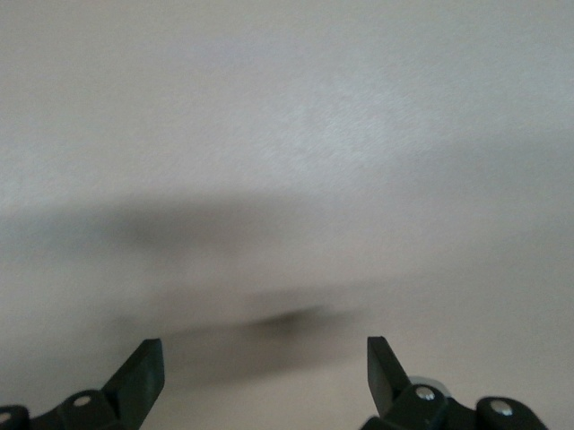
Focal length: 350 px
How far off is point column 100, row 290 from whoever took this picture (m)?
0.179 m
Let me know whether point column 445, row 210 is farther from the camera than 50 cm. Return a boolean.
False
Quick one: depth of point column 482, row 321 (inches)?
7.9 in
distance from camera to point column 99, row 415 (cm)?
9.6 cm
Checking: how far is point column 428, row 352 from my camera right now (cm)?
20.0 cm
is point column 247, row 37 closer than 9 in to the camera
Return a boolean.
True
